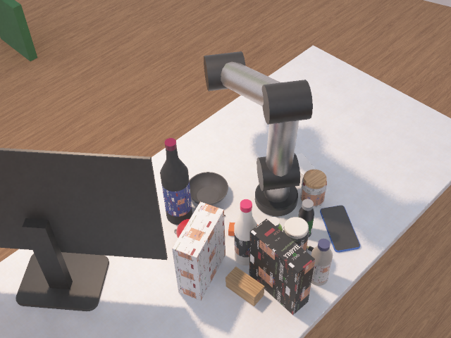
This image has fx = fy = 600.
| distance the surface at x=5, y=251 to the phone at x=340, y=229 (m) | 1.42 |
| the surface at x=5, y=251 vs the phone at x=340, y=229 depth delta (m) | 0.73 |
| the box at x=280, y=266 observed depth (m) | 1.43 |
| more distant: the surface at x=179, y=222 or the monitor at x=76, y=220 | surface at x=179, y=222 |
